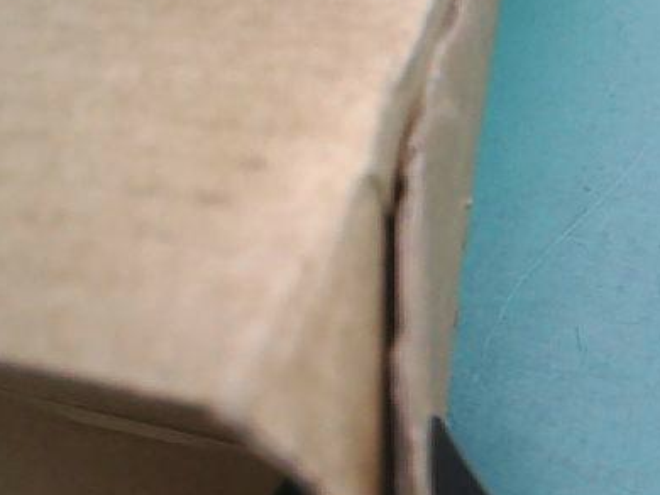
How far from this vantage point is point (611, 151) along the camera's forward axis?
0.28 meters

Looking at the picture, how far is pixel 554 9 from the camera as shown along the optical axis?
1.003 ft

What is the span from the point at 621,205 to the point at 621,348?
49 millimetres

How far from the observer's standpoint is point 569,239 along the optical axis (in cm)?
26.6

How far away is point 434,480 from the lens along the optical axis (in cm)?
9.7

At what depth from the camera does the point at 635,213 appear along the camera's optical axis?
265 mm

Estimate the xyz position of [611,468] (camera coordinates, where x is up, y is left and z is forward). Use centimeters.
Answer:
(-6.3, -8.0, 23.4)

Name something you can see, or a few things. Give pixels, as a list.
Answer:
- box [137,146]

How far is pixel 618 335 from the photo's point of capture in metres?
0.25

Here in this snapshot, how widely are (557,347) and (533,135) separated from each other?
0.08m

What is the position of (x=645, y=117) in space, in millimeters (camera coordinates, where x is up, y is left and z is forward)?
(44, -106, 279)

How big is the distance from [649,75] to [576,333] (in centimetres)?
9.9

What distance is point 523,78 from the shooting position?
0.29m

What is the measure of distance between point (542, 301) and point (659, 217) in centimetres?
4.7

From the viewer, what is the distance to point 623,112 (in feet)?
0.92
